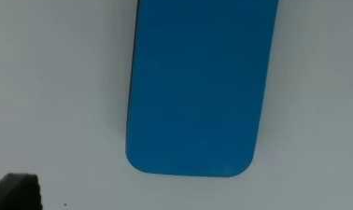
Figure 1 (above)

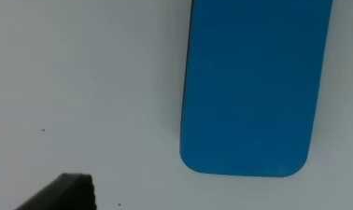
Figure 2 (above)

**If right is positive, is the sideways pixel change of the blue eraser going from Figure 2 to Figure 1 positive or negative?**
negative

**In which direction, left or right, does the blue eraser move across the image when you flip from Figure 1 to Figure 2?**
right

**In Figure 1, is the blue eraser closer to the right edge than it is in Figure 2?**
no

